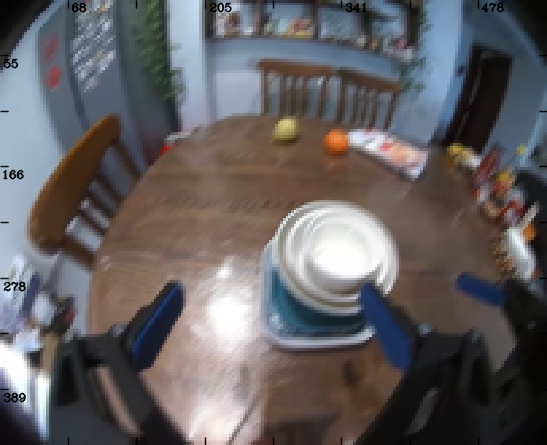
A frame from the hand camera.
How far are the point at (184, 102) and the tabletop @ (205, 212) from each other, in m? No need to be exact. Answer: 1.22 m
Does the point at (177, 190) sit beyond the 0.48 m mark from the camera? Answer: no
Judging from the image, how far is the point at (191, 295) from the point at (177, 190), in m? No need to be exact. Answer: 0.22 m
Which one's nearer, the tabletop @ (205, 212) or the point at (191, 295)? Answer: the point at (191, 295)
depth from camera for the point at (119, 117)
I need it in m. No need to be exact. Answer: 0.77 m
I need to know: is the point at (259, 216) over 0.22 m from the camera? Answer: yes
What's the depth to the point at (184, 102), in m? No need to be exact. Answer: 1.14 m
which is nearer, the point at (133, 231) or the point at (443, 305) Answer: the point at (443, 305)
